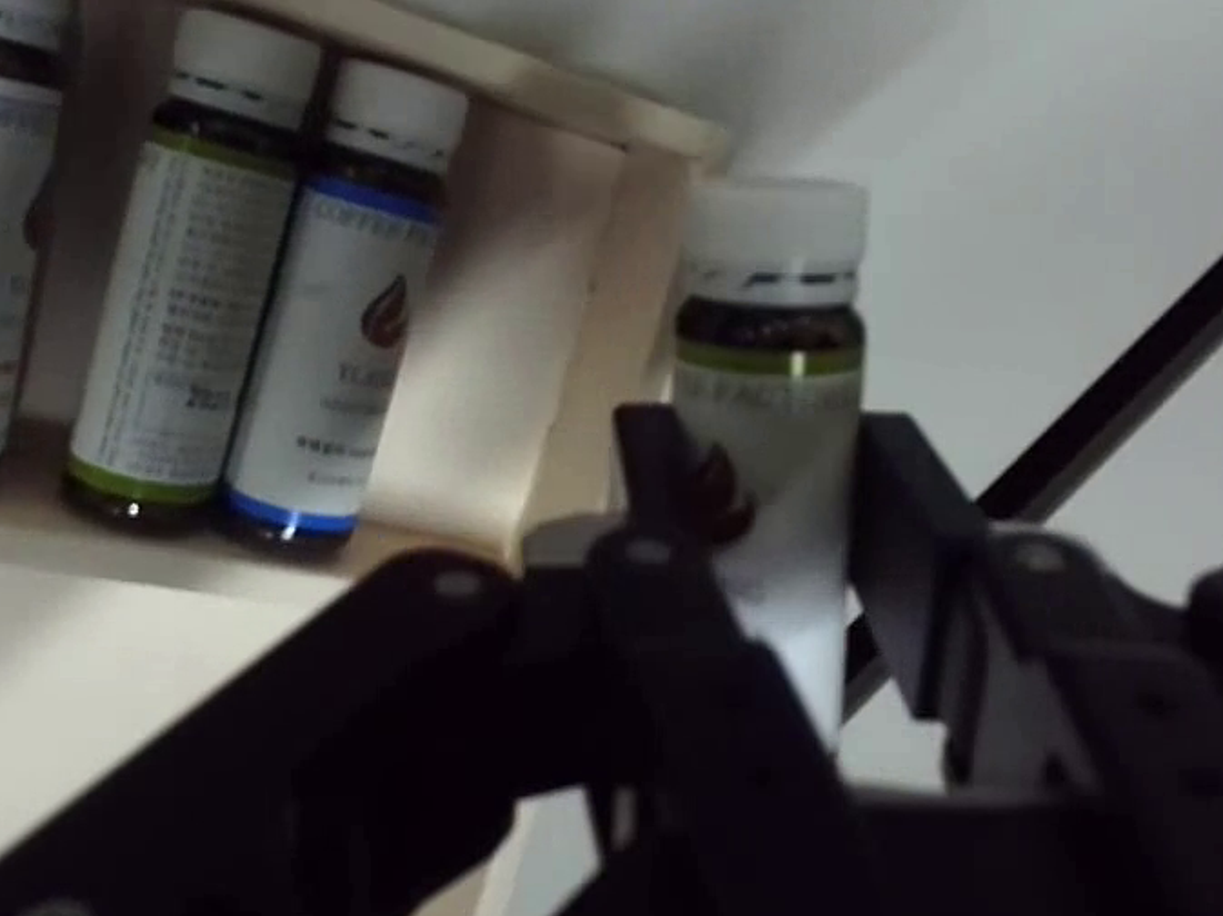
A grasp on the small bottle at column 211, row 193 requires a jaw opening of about 0.9 inches.
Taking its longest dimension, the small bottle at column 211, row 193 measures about 3.1 inches.
